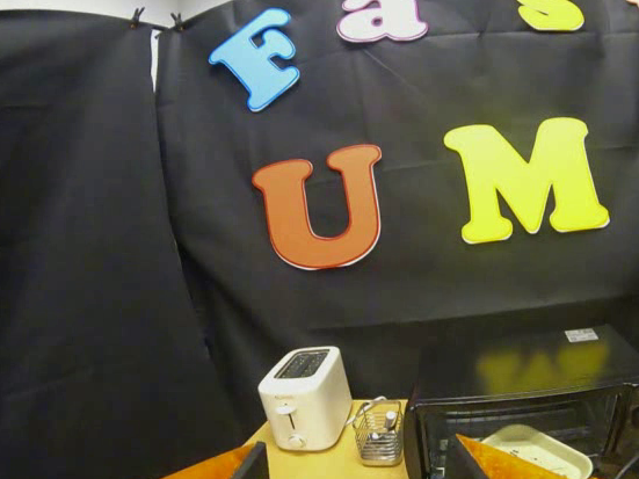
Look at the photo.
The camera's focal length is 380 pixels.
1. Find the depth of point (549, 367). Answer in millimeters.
370 mm
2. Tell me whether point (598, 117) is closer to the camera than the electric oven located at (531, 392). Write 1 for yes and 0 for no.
0
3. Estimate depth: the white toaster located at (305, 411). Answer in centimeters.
52.4 cm
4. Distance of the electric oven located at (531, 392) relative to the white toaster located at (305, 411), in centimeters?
34.8 cm
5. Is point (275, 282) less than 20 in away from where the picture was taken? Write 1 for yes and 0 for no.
0
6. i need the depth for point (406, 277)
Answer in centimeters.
74.1 cm
